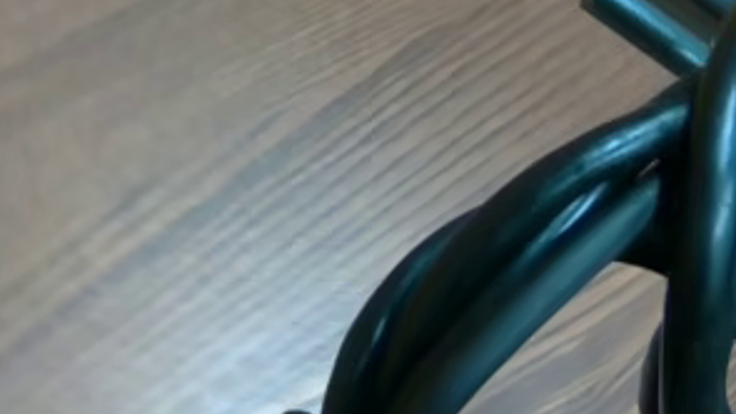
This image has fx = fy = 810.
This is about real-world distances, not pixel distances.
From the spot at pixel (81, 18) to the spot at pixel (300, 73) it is 119mm.
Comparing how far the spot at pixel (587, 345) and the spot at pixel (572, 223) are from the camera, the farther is the spot at pixel (587, 345).
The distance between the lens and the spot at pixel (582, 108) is 420mm.
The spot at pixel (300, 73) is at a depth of 416mm.
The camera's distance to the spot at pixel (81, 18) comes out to 419mm.
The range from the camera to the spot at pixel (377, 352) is 85mm.
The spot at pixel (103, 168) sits 389mm from the camera.
